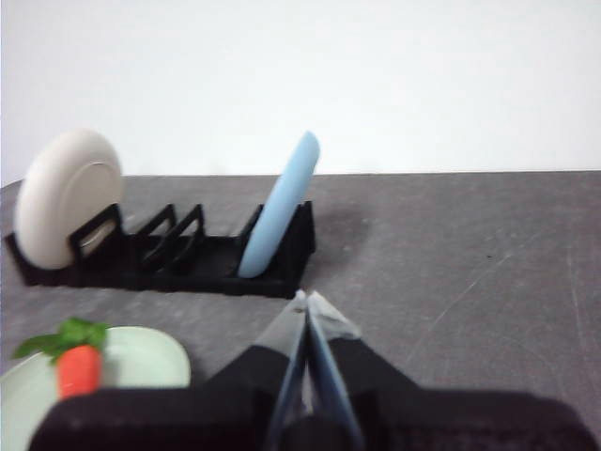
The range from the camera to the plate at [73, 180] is 52.6 centimeters.
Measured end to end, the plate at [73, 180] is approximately 17.4 centimeters.
